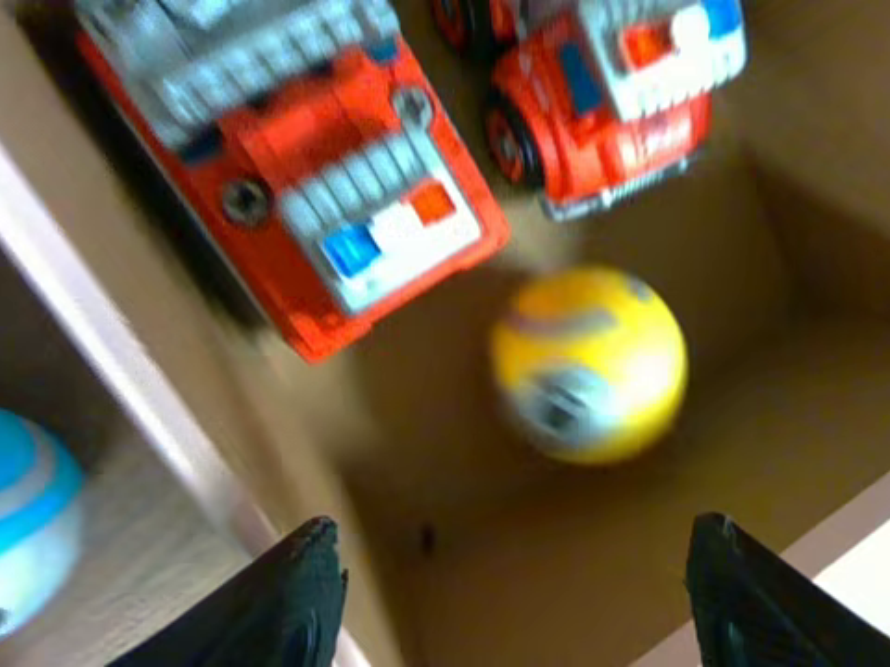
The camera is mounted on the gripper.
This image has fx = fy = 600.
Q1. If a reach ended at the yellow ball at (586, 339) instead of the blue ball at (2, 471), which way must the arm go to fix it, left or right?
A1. left

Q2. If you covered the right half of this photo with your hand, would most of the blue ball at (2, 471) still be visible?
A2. yes

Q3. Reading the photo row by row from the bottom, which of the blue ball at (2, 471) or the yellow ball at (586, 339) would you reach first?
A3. the blue ball

